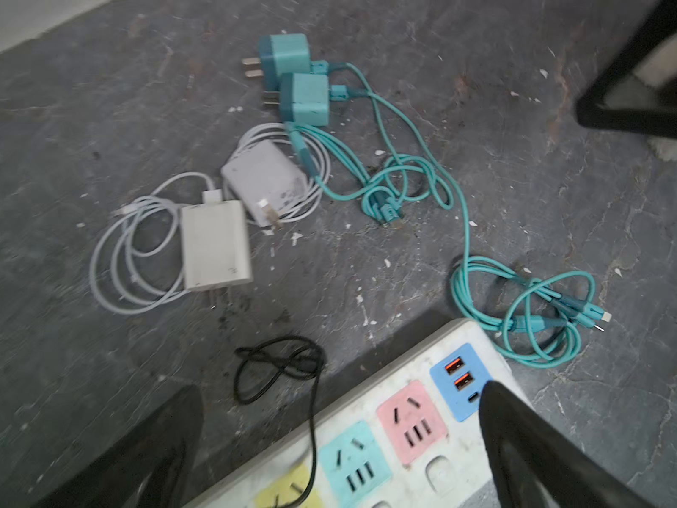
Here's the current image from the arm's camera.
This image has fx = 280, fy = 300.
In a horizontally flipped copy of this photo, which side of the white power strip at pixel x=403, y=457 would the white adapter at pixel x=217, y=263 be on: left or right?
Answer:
right
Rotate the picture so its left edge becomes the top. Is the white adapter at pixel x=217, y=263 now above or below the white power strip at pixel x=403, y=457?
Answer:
above
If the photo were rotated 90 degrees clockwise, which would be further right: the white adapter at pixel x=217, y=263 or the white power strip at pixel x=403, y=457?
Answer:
the white adapter
